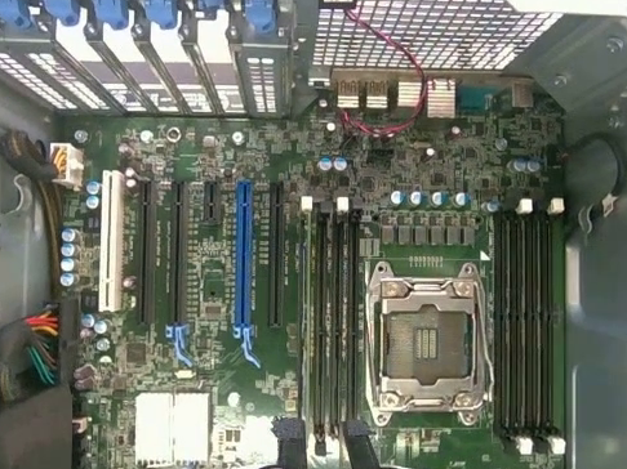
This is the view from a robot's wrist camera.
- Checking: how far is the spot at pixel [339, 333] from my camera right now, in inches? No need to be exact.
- Relative to the camera, the spot at pixel [339, 333] sits at a depth of 13 in.
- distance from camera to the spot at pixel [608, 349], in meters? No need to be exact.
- The distance between the lens and the spot at pixel [608, 349] is 0.29 m.
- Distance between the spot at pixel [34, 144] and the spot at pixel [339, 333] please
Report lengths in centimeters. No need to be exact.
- Measured in 3D, the distance from the spot at pixel [34, 144] to the spot at pixel [339, 333] is 21 cm.
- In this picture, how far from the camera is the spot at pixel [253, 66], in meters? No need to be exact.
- The estimated depth of the spot at pixel [253, 66] from the camera is 0.24 m.
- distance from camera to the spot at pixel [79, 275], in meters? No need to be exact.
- Seen from the camera, the spot at pixel [79, 275] lies at a depth of 0.32 m.
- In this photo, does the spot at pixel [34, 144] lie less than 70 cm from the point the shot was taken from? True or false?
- true
